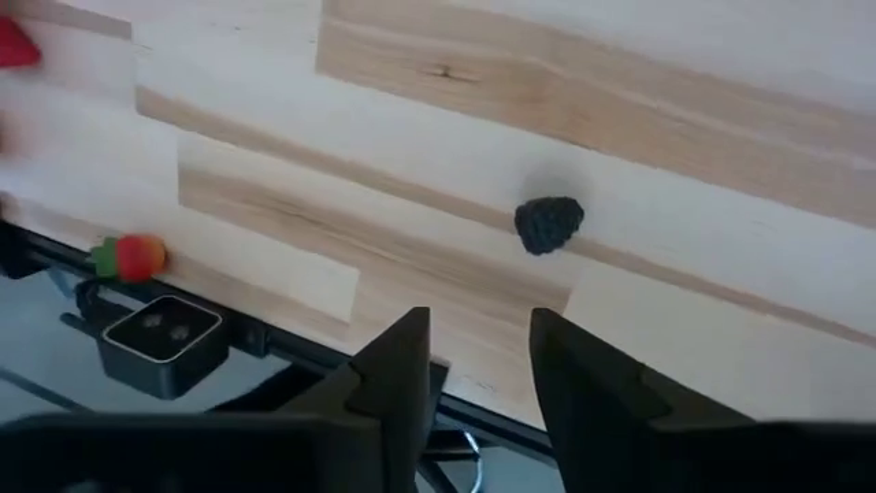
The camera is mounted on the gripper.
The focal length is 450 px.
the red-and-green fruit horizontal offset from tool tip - Left by 18.4 centimeters
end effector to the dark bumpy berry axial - 6.9 centimeters
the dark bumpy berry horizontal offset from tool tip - Right by 3.1 centimeters
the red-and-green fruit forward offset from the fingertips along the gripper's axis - 13.3 centimeters
